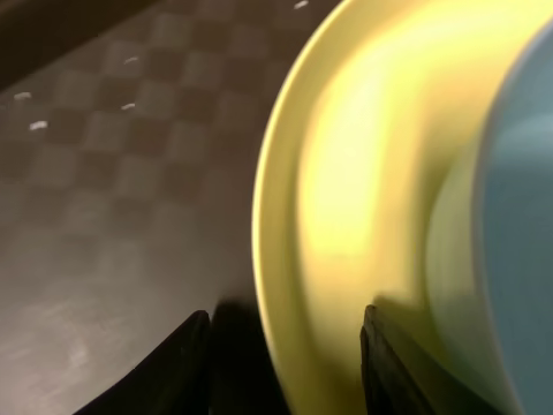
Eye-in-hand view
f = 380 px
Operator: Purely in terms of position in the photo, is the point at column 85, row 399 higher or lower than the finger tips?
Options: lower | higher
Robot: lower
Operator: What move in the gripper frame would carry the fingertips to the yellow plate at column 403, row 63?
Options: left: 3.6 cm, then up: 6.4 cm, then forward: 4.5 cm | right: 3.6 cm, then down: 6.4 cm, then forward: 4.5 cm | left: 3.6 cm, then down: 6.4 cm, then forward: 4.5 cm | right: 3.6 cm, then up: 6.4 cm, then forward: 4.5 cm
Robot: right: 3.6 cm, then up: 6.4 cm, then forward: 4.5 cm
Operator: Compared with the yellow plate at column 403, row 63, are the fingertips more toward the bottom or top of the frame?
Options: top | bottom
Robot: bottom
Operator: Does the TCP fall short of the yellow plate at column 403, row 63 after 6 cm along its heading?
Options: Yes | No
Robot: No
